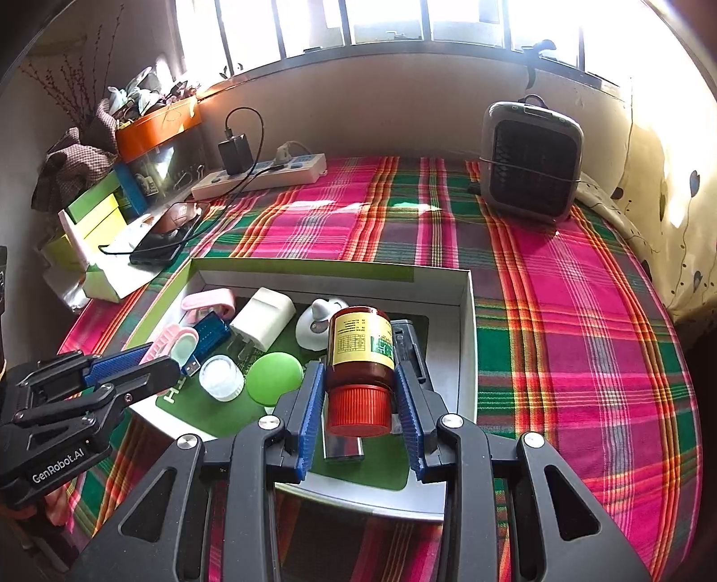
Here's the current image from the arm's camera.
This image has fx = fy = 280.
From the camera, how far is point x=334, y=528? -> around 10.8 centimeters
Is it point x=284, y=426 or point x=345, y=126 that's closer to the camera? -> point x=284, y=426
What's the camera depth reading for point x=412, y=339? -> around 15.8 centimeters
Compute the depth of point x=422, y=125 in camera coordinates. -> around 40.8 centimeters
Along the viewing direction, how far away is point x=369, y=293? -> around 20.5 centimeters
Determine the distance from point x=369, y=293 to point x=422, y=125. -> around 38.3 centimeters
